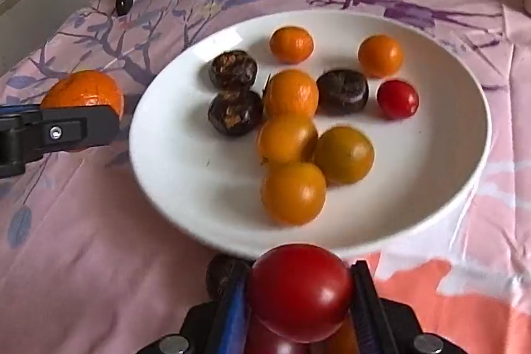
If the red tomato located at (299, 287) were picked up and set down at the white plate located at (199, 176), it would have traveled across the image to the left.
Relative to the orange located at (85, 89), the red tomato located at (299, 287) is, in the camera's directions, 100 millimeters to the right, 72 millimeters down and 49 millimeters back.
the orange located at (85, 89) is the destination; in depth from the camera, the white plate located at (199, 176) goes closer
